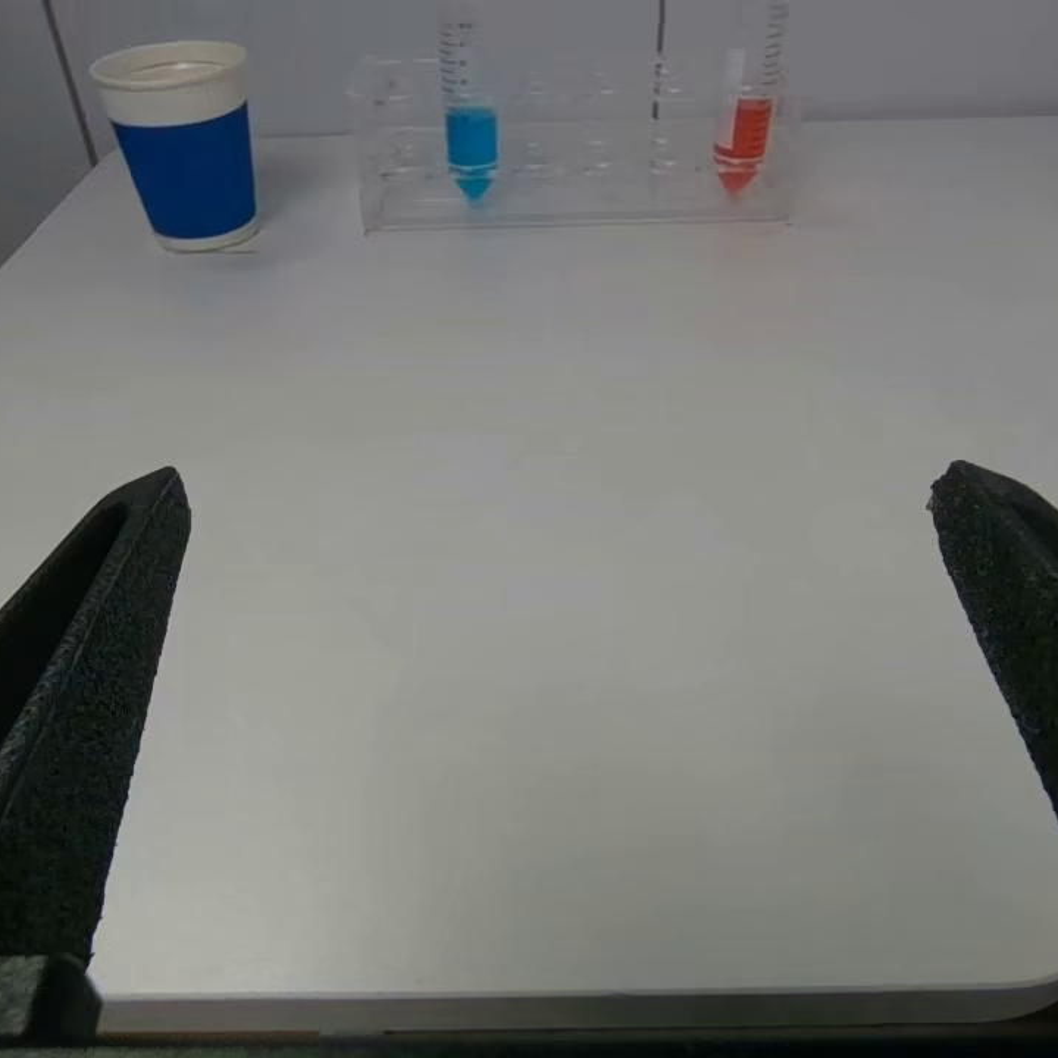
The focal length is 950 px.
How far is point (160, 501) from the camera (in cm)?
10.9
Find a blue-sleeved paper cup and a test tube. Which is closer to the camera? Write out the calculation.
Blue-sleeved paper cup: pixel (171, 83), depth ≈ 45.4 cm
Test tube: pixel (465, 122), depth ≈ 51.7 cm
Depths: 45.4 < 51.7
Closer to the camera: blue-sleeved paper cup
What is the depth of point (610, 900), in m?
0.23
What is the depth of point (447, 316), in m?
0.46
